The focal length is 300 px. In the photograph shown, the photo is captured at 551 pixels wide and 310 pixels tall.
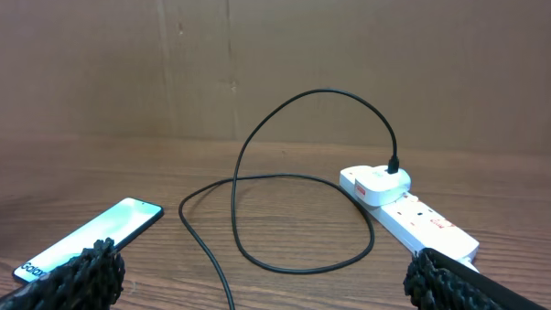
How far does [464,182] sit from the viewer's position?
48.5 cm

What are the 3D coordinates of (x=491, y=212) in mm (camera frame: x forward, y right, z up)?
(412, 299, -80)

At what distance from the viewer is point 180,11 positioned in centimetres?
56.3

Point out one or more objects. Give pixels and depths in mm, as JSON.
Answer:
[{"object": "brown wall", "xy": [275, 54], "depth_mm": 572}, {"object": "white plug", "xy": [382, 184], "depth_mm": 382}]

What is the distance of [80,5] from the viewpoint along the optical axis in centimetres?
58.2

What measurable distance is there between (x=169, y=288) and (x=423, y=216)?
0.998 feet

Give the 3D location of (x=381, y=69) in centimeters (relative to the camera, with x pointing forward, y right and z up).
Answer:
(55.7, 19.8, 16.0)

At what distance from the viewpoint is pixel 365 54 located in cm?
55.0

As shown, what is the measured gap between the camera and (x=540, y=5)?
0.483 m

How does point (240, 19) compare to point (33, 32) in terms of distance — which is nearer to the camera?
point (240, 19)

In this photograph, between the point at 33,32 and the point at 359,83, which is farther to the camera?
the point at 33,32

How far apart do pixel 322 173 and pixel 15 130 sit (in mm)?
766

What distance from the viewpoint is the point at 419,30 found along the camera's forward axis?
1.710 ft

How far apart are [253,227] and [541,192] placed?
17.43 inches

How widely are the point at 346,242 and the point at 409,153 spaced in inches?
12.05

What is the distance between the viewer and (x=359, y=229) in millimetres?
383

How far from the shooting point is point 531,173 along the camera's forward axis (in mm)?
510

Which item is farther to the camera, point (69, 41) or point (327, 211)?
point (69, 41)
